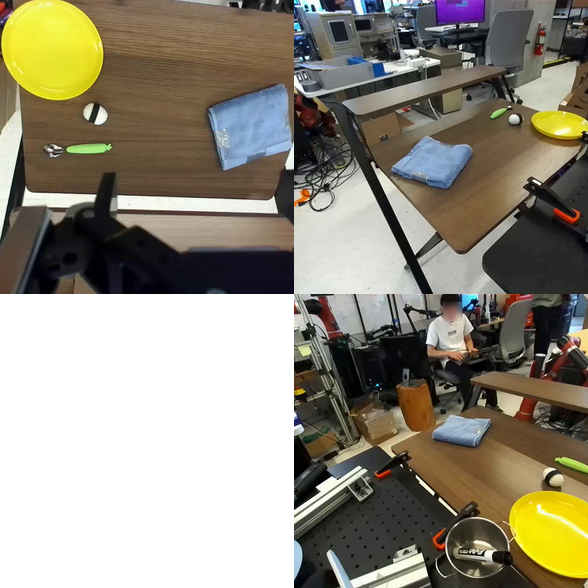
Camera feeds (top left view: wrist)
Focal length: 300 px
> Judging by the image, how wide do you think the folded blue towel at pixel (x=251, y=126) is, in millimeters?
171 millimetres
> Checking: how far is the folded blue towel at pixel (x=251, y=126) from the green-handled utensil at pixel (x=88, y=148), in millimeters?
360 millimetres
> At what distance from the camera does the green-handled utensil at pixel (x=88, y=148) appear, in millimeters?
661 millimetres
